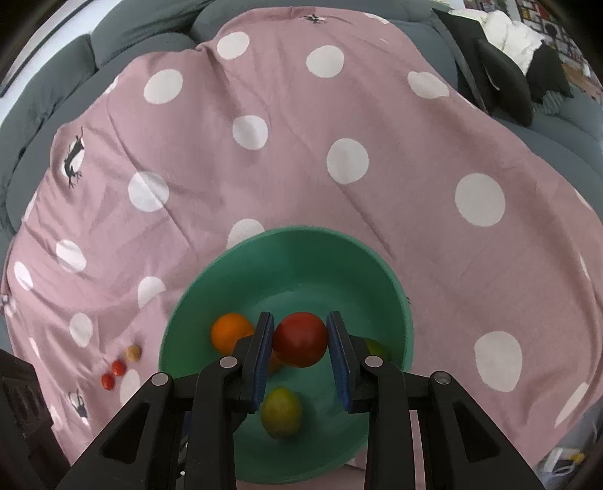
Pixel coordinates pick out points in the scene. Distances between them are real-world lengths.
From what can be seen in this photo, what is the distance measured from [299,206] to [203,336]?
232 mm

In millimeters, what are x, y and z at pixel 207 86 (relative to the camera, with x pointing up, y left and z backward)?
(285, 155, -284)

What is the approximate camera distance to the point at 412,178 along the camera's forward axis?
26.6 cm

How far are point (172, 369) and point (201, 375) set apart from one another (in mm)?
144

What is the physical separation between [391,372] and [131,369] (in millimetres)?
393

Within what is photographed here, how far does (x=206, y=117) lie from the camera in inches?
11.78

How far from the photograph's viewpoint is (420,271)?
244mm

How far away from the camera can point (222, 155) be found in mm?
339

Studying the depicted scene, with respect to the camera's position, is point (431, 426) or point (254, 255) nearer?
point (431, 426)

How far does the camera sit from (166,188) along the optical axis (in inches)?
12.14

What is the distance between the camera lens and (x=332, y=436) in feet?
0.481

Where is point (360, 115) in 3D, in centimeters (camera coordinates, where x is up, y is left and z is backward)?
(20.7, -8.7, -28.6)

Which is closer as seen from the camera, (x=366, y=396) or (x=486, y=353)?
(x=366, y=396)

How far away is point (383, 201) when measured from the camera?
0.941 ft

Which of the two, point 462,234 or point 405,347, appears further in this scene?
point 462,234

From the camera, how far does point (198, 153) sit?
0.317m

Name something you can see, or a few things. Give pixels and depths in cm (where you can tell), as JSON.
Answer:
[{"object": "bowl", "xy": [301, 241], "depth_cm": 21.2}, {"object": "lemon", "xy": [282, 412], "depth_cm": 15.1}, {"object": "grey sofa", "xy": [112, 34]}, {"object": "orange", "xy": [231, 332], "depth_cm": 20.7}]

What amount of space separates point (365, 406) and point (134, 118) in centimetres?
42.1
